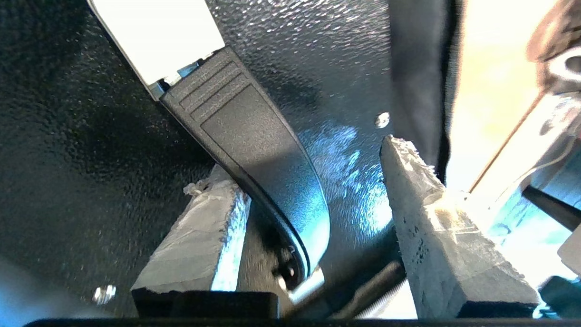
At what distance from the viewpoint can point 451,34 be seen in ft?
1.021

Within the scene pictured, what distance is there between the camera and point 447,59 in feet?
1.070

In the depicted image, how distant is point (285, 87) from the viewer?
0.257 meters

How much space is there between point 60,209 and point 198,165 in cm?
10.1

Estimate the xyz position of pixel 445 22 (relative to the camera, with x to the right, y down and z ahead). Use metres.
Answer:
(0.151, -0.137, 0.299)

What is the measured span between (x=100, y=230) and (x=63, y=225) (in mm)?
25

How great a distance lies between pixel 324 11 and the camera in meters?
0.238

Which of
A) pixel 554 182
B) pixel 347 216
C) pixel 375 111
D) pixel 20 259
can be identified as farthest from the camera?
pixel 554 182

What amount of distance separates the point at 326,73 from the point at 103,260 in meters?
0.249

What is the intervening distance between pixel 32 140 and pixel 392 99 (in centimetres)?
30.3

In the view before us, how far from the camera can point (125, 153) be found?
22.1 centimetres

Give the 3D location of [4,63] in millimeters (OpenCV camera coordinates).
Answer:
(-156, -55, 166)

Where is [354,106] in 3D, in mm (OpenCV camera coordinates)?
(63, -56, 302)

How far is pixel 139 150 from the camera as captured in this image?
22.4 centimetres

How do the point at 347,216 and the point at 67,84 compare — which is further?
the point at 347,216

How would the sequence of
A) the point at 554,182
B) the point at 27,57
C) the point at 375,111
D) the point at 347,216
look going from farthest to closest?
the point at 554,182, the point at 347,216, the point at 375,111, the point at 27,57

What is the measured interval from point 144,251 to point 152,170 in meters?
0.086

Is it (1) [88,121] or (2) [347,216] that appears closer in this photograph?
(1) [88,121]

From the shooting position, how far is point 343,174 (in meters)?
0.346

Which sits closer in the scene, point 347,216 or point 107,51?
point 107,51

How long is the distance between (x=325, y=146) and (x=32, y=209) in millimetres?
243

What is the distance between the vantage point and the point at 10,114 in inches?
7.03

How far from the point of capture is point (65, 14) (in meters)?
0.167
